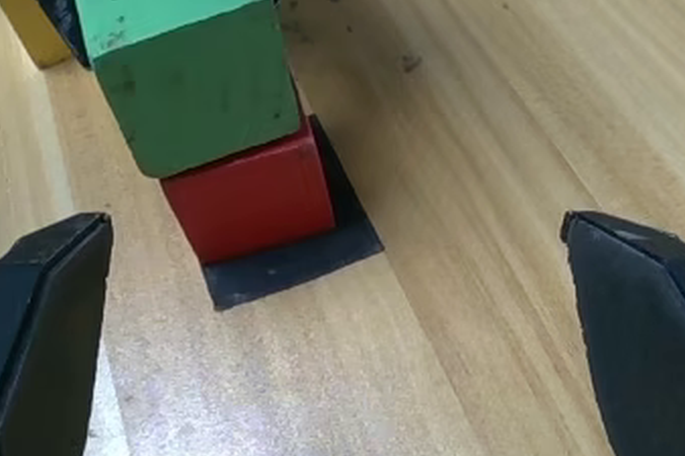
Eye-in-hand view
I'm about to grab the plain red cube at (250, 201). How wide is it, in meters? Maybe 0.040 m.
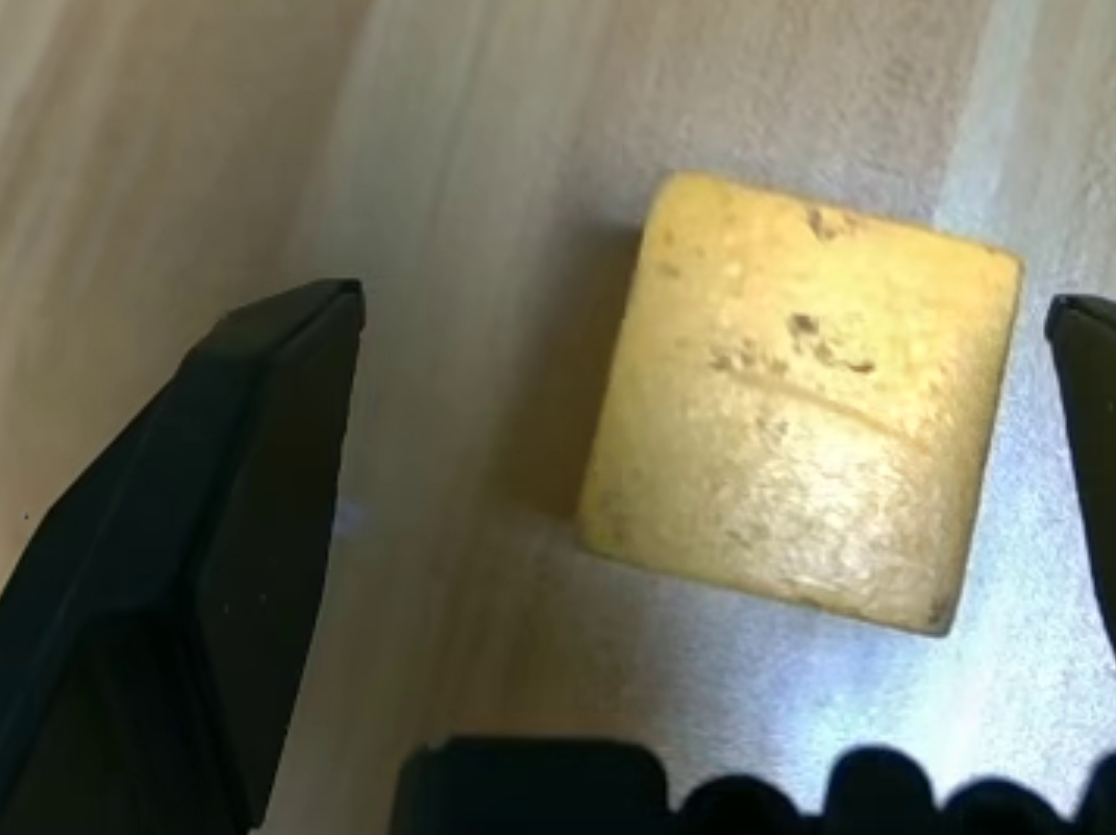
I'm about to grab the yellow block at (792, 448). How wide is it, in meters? Maybe 0.038 m.
